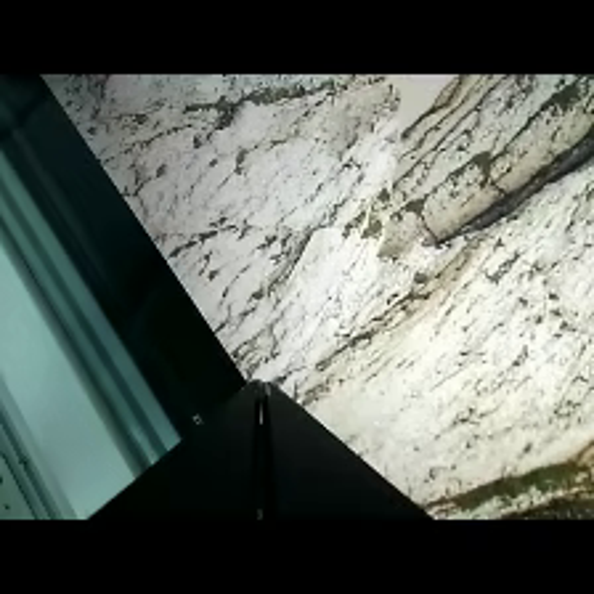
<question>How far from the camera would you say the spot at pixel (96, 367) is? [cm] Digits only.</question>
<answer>49.4</answer>
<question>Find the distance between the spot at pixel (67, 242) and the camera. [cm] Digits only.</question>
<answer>52.5</answer>
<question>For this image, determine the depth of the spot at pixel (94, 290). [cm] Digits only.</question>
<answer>50.8</answer>
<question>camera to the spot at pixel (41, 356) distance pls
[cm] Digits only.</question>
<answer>51.5</answer>
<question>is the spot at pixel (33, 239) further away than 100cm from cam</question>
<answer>No</answer>
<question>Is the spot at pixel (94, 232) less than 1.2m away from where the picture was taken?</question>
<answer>Yes</answer>
